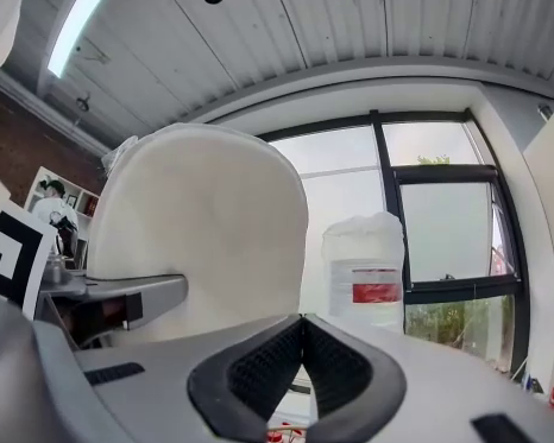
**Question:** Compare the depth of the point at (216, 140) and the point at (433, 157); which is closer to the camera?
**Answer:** point at (216, 140)

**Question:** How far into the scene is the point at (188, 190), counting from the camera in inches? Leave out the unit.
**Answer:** 6.3

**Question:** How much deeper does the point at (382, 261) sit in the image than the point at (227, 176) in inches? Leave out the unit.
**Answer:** 10.1

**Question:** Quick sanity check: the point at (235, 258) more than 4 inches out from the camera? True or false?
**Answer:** true

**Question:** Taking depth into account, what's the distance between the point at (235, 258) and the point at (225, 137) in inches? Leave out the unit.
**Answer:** 4.8

